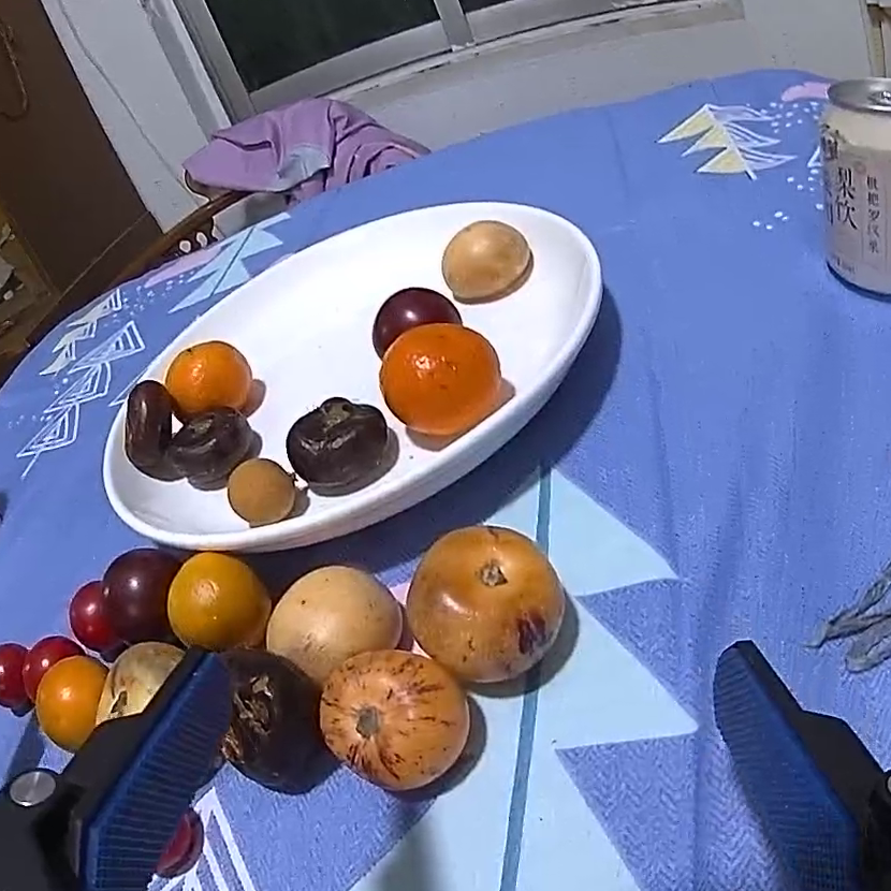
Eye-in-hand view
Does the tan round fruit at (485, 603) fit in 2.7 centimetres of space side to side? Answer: no
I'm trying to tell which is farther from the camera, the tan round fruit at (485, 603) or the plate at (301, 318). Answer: the plate
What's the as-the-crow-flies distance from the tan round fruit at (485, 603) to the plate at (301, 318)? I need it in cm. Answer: 26.9 centimetres
